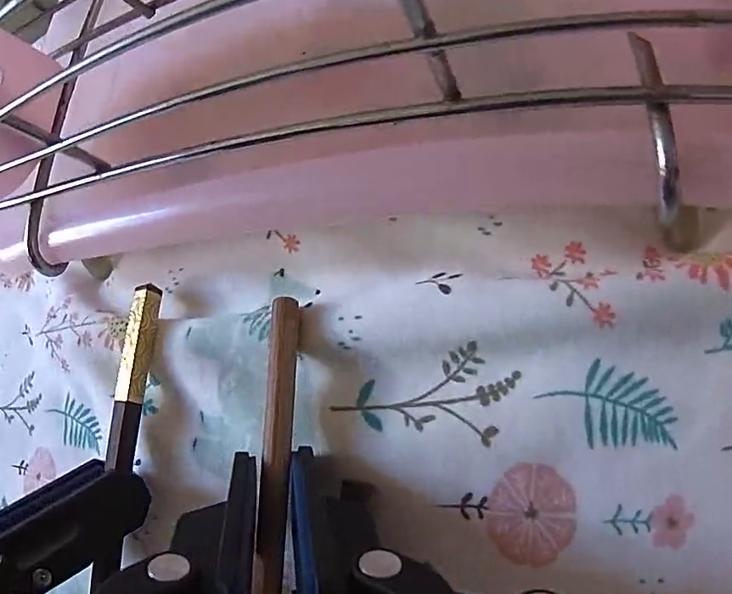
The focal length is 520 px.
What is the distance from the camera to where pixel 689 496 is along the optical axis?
91 millimetres

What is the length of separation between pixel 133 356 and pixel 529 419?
0.358 feet

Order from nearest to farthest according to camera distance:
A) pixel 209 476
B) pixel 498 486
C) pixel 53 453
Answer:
pixel 498 486 → pixel 209 476 → pixel 53 453

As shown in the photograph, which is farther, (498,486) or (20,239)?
(20,239)

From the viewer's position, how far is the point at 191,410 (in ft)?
0.46

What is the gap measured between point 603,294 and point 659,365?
20 millimetres

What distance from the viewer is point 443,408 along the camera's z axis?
0.12 metres

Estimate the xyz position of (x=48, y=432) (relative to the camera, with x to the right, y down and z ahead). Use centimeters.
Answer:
(-11.6, 4.9, 16.3)

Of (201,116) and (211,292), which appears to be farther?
(211,292)

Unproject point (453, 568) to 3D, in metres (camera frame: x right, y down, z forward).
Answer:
(0.021, 0.059, 0.104)

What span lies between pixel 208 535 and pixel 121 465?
62mm

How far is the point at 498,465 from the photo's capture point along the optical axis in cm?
10.9

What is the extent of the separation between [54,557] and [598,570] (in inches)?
4.93

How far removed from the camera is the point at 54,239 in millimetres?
143

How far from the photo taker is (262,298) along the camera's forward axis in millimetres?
145

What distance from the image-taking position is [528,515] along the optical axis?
103 mm

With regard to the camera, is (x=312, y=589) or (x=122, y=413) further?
(x=122, y=413)

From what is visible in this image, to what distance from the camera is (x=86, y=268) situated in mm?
179

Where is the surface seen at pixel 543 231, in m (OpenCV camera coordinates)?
(0.042, -0.016, 0.119)

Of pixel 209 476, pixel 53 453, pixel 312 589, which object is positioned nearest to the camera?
pixel 312 589

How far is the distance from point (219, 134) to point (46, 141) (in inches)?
1.81

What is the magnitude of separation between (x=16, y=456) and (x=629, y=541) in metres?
0.21

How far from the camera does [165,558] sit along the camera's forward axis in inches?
2.91
